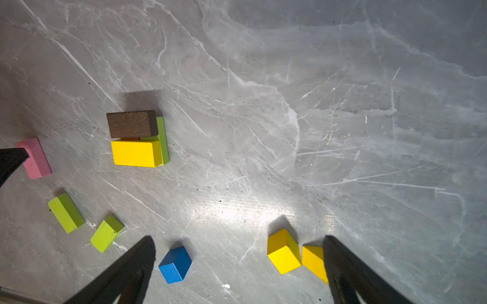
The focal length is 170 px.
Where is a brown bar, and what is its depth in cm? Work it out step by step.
Pixel: (129, 125)
Endpoints: (108, 126), (156, 122)
Size in the image = √((156 − 108)² + (126 − 122)²) = 48 px
Real size ≈ 6.2 cm
Distance = focal length × real size / size in the image = 170 × 6.2 / 48 = 22.0 cm
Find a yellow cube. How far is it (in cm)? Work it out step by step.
Pixel: (283, 248)
Endpoints: (270, 260), (297, 243)
Size in the image = √((297 − 270)² + (260 − 243)²) = 32 px
Real size ≈ 3.9 cm
Distance = focal length × real size / size in the image = 170 × 3.9 / 32 = 20.7 cm
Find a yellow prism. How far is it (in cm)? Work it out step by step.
Pixel: (139, 153)
Endpoints: (112, 153), (161, 153)
Size in the image = 161 − 112 = 49 px
Real size ≈ 6.4 cm
Distance = focal length × real size / size in the image = 170 × 6.4 / 49 = 22.2 cm
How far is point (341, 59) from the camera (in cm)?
17.7
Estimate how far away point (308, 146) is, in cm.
20.1
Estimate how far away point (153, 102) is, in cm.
22.9
